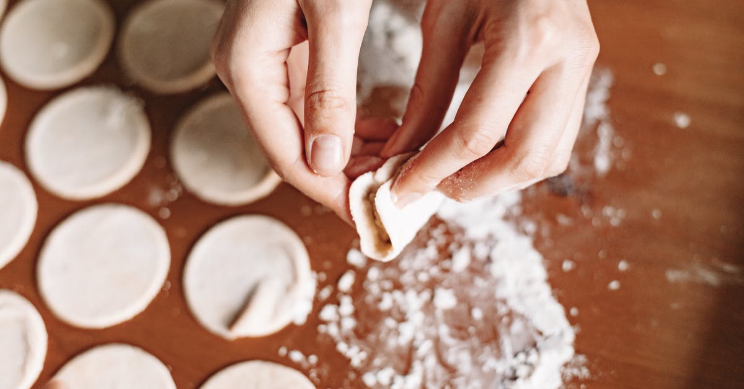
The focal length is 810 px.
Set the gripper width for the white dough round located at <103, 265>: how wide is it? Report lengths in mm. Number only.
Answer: 63
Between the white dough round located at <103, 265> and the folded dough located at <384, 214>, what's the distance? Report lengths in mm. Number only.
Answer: 139
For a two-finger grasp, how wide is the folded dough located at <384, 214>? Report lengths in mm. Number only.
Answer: 41
